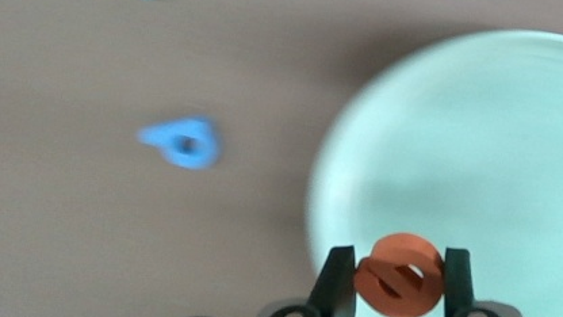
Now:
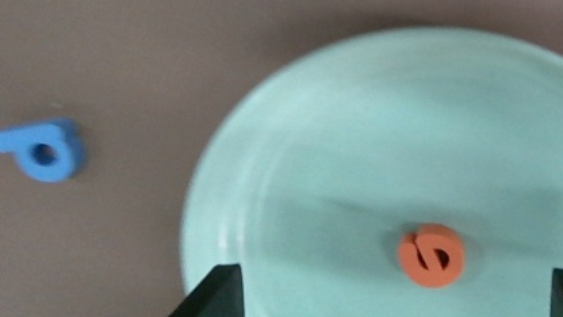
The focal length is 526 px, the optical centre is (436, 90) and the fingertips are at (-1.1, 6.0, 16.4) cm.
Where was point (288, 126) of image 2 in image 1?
[391, 118]
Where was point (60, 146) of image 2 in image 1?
[204, 137]
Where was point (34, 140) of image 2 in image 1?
[180, 134]
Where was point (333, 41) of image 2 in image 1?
[422, 45]
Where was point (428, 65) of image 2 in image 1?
[496, 61]
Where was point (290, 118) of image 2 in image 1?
[393, 111]
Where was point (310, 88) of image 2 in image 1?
[410, 85]
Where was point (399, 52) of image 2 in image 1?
[475, 51]
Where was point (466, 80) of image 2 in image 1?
[525, 70]
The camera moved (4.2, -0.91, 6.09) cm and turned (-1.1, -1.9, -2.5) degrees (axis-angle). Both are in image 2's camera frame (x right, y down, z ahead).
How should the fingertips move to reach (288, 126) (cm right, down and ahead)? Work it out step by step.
In image 1: (391, 118)
Lens distortion: small
Corrected for the turn = (391, 118) rotated by (1.1, 1.9, 2.5) degrees = (408, 106)
Disparity in x = 408 - 288 = 120 px
Pixels from centre = 408 - 436 = -28 px
Depth = (focal length * move right - pixels from centre * move ahead) / disparity = (526 * 4.2 - (-28) * 6.09) / 120 = (2209.2 - (-170.52)) / 120 = 2379.72 / 120 = 19.8 cm
Right of the camera = (x - centre x) * depth / focal length = (288 - 436) * 19.8 / 526 = -5.6 cm
Down from the camera = (y - centre y) * depth / focal length = (126 - 90) * 19.8 / 526 = 1.4 cm
Offset = (right, down, depth) - fingertips = (-5.6, 1.4, 19.8) - (-1.1, 6.0, 16.4) = (-4.5, -4.6, 3.4) cm
Between the fingers? no
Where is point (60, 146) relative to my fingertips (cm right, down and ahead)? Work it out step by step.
In image 1: (204, 137)
Lens distortion: small
Corrected for the turn = (204, 137) rotated by (1.1, 1.9, 2.5) degrees = (223, 117)
Disparity in x = 223 - 60 = 163 px
Pixels from centre = 223 - 436 = -213 px
Depth = (focal length * move right - pixels from centre * move ahead) / disparity = (526 * 4.2 - (-213) * 6.09) / 163 = (2209.2 - (-1297.17)) / 163 = 3506.37 / 163 = 21.5 cm
Right of the camera ~ -15.6 cm
Down from the camera ~ 2.3 cm
Offset = (right, down, depth) - fingertips = (-15.6, 2.3, 21.5) - (-1.1, 6.0, 16.4) = (-14.5, -3.7, 5.1) cm
Between the fingers? no
